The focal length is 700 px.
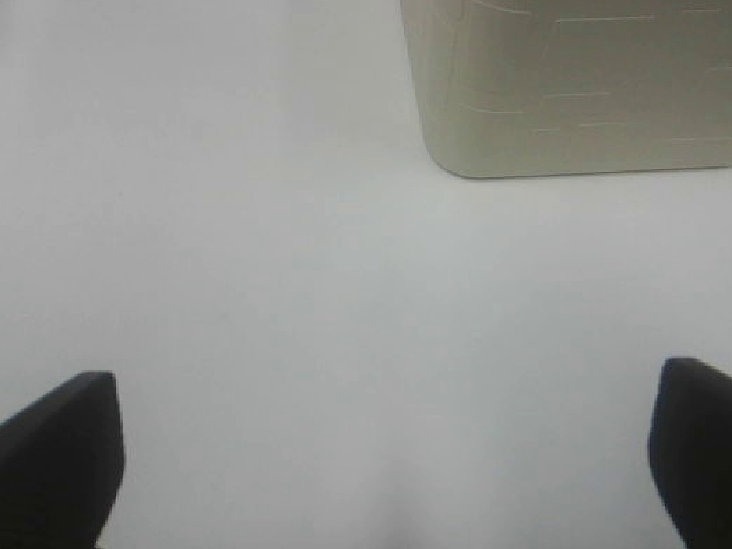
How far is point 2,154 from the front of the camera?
42.0 centimetres

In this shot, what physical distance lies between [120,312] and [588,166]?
278mm

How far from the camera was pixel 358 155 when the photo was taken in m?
0.428

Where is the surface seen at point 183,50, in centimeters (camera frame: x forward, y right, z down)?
(46.9, -12.3, -15.1)

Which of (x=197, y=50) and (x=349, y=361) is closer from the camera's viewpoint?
(x=349, y=361)

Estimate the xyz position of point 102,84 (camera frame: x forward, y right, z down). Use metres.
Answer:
(0.451, -0.170, -0.123)

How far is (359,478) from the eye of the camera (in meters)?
0.331

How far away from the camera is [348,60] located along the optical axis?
1.541 ft

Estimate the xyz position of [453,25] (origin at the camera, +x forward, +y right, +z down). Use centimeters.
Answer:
(32.5, 4.1, -11.8)

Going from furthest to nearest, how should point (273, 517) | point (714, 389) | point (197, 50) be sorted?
point (197, 50) > point (273, 517) > point (714, 389)

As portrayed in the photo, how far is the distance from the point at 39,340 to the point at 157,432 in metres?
0.081

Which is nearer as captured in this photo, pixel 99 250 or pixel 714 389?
pixel 714 389

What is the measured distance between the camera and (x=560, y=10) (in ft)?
0.978

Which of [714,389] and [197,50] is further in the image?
[197,50]

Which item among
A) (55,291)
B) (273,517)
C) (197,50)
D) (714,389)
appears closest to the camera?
(714,389)

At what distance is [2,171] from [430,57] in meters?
0.257

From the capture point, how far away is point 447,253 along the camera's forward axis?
15.49 inches

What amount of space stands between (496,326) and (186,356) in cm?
16.1

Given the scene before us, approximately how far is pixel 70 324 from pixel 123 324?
2.6 cm

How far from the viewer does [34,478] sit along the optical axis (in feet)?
0.311

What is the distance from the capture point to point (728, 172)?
42.9cm

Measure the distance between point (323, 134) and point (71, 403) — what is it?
0.348m

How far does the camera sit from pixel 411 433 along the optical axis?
0.342 metres
